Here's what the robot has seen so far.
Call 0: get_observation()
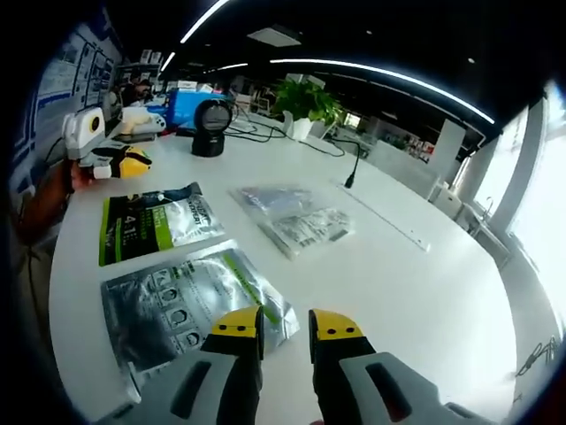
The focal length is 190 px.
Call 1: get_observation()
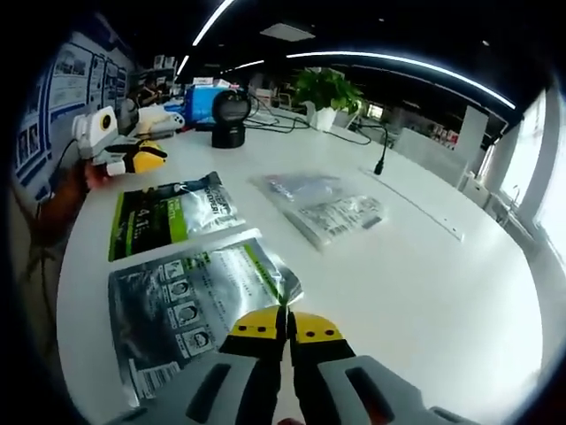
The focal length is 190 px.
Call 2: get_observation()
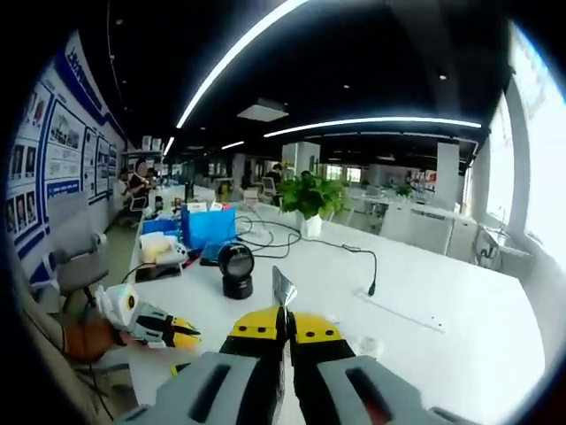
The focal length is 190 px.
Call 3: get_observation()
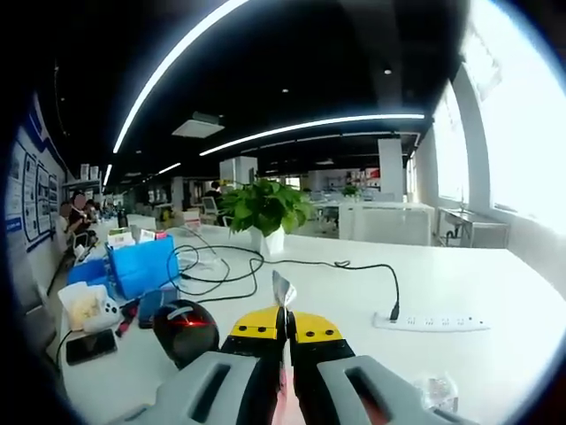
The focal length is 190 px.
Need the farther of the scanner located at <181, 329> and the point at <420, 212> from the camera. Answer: point at <420, 212>
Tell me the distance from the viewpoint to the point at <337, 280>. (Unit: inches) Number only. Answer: 20.5
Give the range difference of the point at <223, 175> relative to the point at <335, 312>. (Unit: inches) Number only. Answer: 187.5
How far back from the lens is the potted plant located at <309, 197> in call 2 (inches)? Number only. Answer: 34.6
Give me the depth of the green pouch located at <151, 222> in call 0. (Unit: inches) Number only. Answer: 6.8
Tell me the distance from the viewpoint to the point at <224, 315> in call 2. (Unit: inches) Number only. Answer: 14.2
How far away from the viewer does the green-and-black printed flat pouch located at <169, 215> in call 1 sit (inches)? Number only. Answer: 6.8
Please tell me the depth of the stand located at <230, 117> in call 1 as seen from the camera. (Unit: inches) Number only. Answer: 13.8
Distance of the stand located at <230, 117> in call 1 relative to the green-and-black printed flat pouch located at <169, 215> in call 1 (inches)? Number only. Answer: 11.1
